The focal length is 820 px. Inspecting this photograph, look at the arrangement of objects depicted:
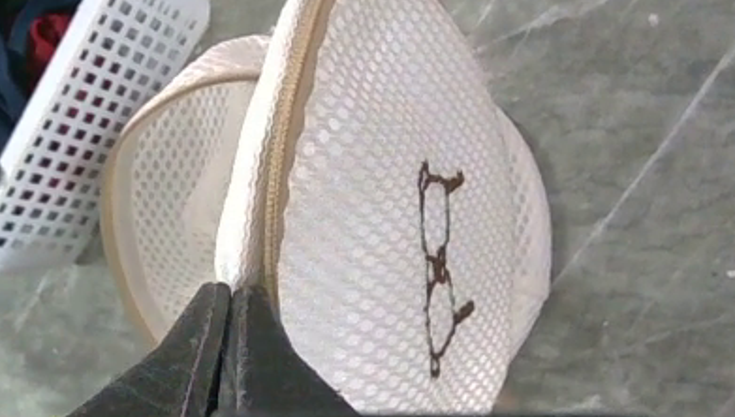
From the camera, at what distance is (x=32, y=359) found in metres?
0.506

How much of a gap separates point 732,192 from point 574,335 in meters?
0.078

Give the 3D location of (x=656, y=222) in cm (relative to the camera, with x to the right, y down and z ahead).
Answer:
(10.9, 0.5, 32.7)

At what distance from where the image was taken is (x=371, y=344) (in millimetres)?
188

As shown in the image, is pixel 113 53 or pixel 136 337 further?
pixel 136 337

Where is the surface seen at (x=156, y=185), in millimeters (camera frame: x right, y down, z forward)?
(-80, -9, 300)

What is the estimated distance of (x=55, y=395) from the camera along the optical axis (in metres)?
0.488

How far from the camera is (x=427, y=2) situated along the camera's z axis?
211 millimetres

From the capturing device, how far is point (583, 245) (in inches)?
13.38

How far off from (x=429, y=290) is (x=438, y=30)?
0.066 meters

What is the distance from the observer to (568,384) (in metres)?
0.330

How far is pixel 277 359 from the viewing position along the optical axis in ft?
0.331

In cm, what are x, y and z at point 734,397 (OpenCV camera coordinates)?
(12.5, 6.5, 29.9)

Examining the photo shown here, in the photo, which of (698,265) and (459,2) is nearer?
(698,265)

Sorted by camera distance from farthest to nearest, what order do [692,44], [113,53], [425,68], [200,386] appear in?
[113,53], [692,44], [425,68], [200,386]

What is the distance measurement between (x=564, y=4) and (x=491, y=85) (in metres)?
0.046

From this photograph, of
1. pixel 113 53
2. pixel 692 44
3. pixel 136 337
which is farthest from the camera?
pixel 136 337

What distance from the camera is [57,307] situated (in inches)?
19.91

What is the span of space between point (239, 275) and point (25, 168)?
11.77 inches

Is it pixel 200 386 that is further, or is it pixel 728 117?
pixel 728 117

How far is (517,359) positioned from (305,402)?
0.266m

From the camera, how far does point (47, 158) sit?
0.416 metres

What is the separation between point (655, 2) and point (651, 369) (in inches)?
5.82
